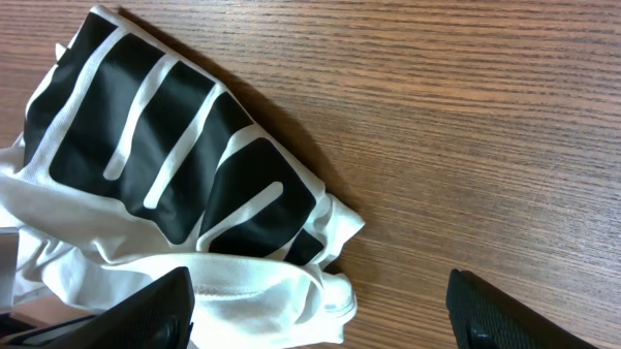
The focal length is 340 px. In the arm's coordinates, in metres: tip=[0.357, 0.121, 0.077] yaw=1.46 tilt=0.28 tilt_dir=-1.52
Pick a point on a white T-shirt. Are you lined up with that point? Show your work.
White T-shirt: pixel (152, 185)
Where the gripper would land: (375, 155)
Offset right in the picture ~ -0.110 m
Offset up in the picture ~ -0.016 m
Picture right, in the arm's axes = (cos(yaw), sin(yaw)) = (cos(1.46), sin(1.46)) = (0.111, 0.994)
Picture up, in the arm's axes = (-sin(yaw), cos(yaw)) = (-0.994, 0.111)
Move = offset right * picture right + offset up * picture up = -0.110 * (0.111, 0.994) + (-0.016) * (-0.994, 0.111) = (0.004, -0.111) m
Target = tip + move = (0.357, 0.121) + (0.004, -0.111) = (0.361, 0.010) m
Distance to move = sqrt(0.004**2 + (-0.111)**2) = 0.111 m
Lined up (within 0.02 m)? 0.111 >= 0.02, so no
